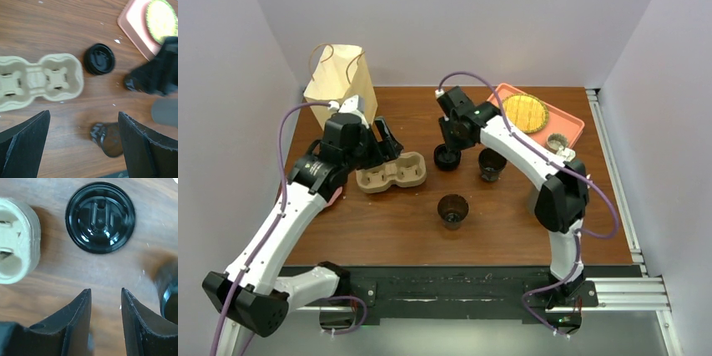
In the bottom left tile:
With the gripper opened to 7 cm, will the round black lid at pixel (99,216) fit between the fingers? No.
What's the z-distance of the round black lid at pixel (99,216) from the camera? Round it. 0.24 m.
